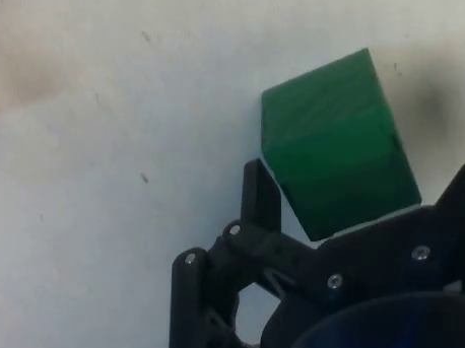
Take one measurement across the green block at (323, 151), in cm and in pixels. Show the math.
Real size ≈ 4.8 cm
Edges: (272, 170), (394, 125)
Size in pixels = √((394 - 272)² + (170 - 125)²) = 130 px
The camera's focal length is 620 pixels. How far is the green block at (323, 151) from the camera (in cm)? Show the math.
Depth = focal length × real size / size in pixels = 620 × 4.8 / 130 = 22.9 cm
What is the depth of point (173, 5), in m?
0.24
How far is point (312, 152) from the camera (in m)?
0.23
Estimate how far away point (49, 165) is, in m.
0.29
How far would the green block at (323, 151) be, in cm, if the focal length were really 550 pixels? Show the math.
Depth = focal length × real size / size in pixels = 550 × 4.8 / 130 = 20.3 cm
